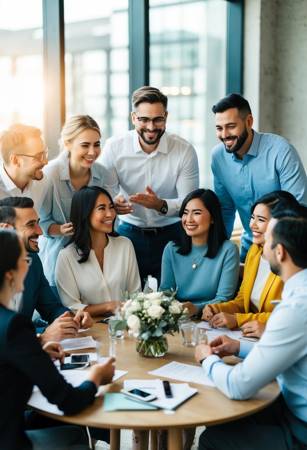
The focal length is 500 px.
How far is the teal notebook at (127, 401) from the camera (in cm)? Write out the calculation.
Endpoints: (103, 407), (158, 407)
Real span ~ 17.9 cm
Span in pixels = 158 - 103 = 55 px
Distance = focal length * real span / span in pixels = 500 * 17.9 / 55 = 162.7 cm
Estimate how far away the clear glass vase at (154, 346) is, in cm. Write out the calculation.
Endpoints: (136, 347), (168, 346)
Real span ~ 13.3 cm
Span in pixels = sqrt((168 - 136)**2 + (347 - 346)**2) = 32 px
Distance = focal length * real span / span in pixels = 500 * 13.3 / 32 = 207.8 cm
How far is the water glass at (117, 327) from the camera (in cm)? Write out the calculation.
Endpoints: (118, 312), (117, 338)
Real span ~ 11.7 cm
Span in pixels = sqrt((118 - 117)**2 + (338 - 312)**2) = 26 px
Distance = focal length * real span / span in pixels = 500 * 11.7 / 26 = 225.0 cm
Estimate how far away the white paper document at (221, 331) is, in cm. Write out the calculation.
Endpoints: (196, 325), (241, 336)
Real span ~ 21.8 cm
Span in pixels = sqrt((241 - 196)**2 + (336 - 325)**2) = 46 px
Distance = focal length * real span / span in pixels = 500 * 21.8 / 46 = 237.0 cm
